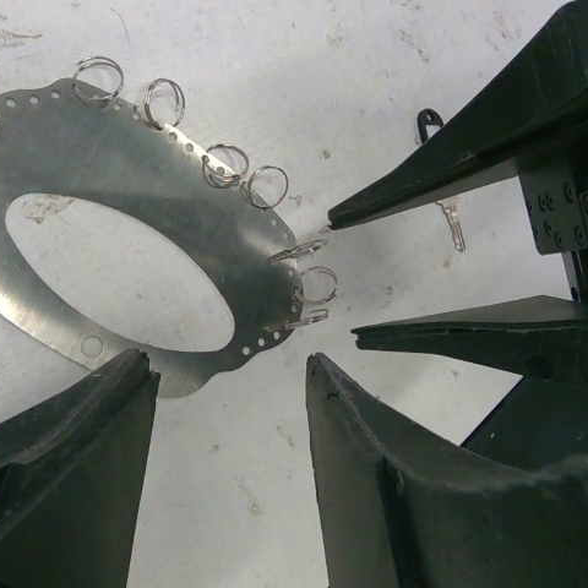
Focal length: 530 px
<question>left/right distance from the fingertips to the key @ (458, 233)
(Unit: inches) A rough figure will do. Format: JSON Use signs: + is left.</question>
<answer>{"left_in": -6}</answer>
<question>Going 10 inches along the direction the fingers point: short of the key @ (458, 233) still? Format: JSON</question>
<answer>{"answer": false}</answer>
